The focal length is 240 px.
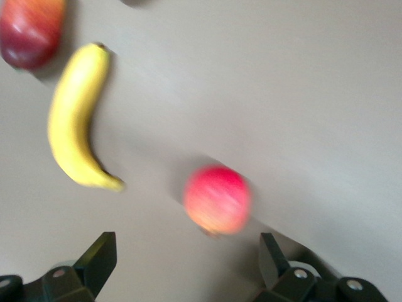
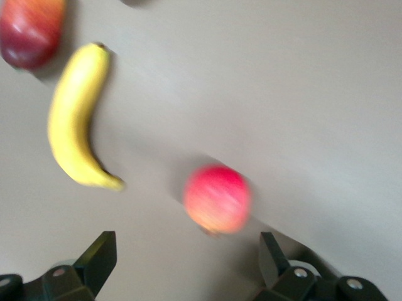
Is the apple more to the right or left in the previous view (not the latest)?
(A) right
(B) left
B
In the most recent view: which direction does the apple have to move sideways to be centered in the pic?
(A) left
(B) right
B
